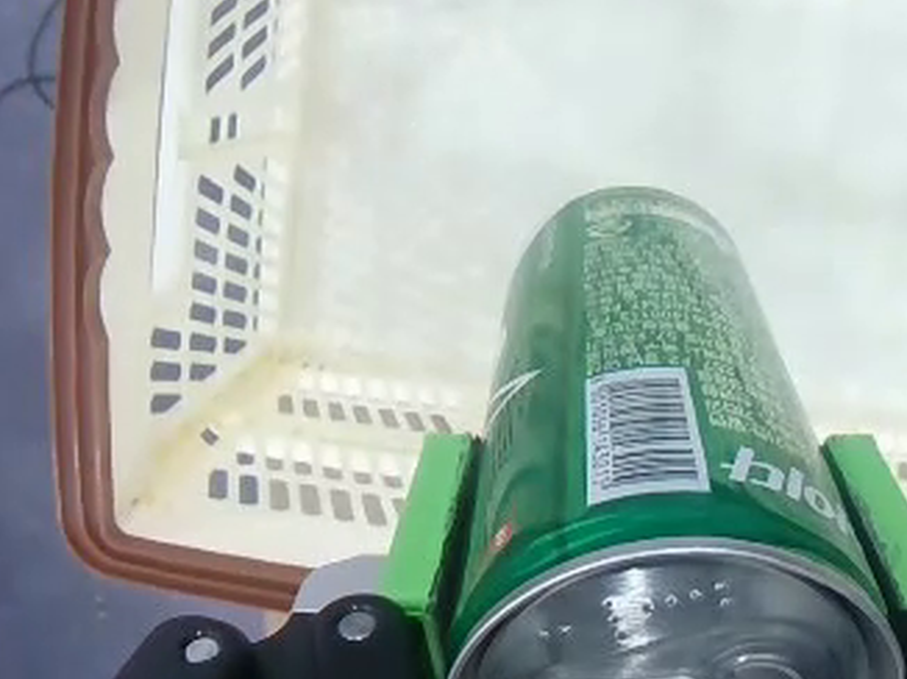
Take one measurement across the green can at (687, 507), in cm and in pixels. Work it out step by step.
Real size ≈ 4.4 cm
Edge pixels: (474, 507), (844, 507)
Apparent size = 844 - 474 = 370 px
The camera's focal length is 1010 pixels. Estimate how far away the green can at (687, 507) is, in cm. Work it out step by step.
Depth = focal length * real size / apparent size = 1010 * 4.4 / 370 = 12.0 cm
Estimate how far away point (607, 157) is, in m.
0.45
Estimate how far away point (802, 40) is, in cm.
44.4
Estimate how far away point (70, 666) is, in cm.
145.3
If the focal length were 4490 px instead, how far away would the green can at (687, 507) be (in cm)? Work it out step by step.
Depth = focal length * real size / apparent size = 4490 * 4.4 / 370 = 53.4 cm
